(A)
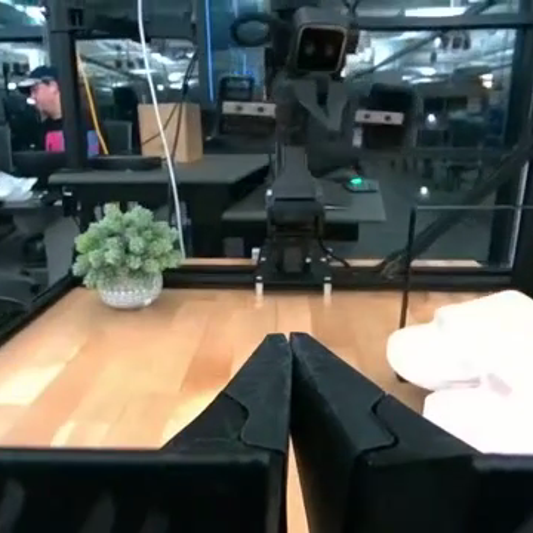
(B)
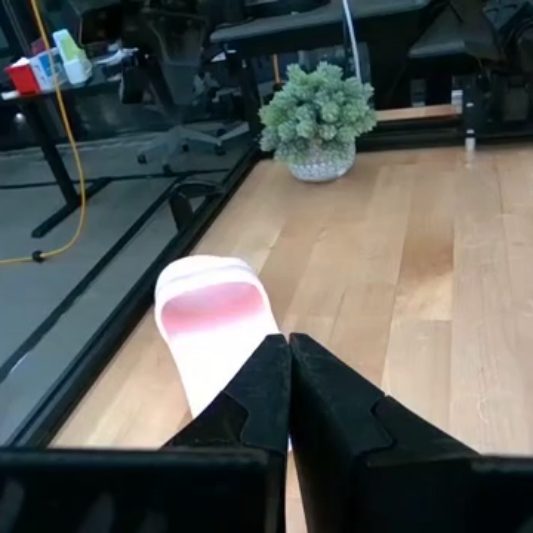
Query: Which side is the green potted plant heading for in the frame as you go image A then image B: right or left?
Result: Right.
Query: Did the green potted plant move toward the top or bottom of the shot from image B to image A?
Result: Bottom.
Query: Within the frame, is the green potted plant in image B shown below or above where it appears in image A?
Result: Above.
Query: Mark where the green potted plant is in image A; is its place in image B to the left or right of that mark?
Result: Right.
